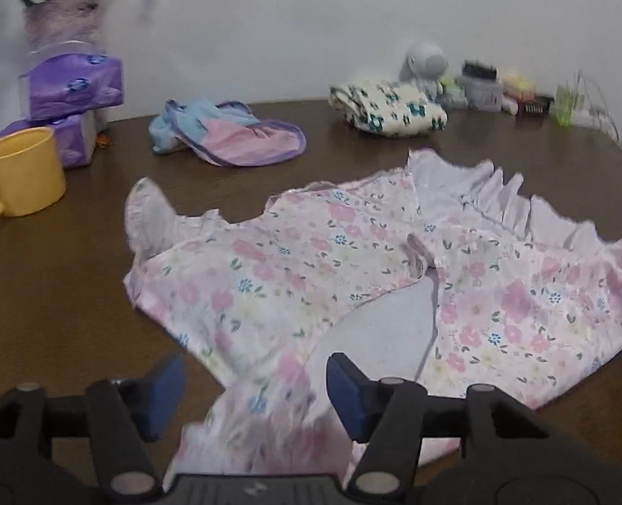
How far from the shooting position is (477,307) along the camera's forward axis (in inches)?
11.65

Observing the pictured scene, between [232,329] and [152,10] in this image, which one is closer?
[232,329]

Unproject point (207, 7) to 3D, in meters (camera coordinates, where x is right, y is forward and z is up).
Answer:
(-0.170, 0.633, 0.438)

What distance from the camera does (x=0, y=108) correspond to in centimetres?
57.4

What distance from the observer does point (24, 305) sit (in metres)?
0.277

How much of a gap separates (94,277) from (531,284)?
347mm

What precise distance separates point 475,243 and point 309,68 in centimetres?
58.4

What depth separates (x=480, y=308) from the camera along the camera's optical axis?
29.5 centimetres

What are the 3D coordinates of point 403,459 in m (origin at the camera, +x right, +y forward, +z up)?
(0.018, 0.069, -0.038)

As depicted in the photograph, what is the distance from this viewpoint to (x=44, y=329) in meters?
0.260

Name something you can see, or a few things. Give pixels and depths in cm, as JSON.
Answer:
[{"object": "yellow mug", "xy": [19, 178], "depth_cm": 36.6}, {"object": "folded floral cloth", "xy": [389, 113], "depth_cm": 58.7}, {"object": "blue-pink garment", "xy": [229, 133], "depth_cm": 54.0}, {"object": "pink floral dress", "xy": [313, 273], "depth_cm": 30.9}, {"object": "round brown table", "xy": [33, 317], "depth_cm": 26.8}, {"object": "flower vase", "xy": [61, 21], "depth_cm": 45.9}]

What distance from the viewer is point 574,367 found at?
23.8cm

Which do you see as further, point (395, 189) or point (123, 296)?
point (395, 189)

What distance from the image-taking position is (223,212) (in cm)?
40.5

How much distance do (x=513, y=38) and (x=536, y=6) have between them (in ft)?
0.428

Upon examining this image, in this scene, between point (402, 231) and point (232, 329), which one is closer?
point (232, 329)

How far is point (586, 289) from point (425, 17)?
71.2 cm

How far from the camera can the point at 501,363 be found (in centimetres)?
25.9
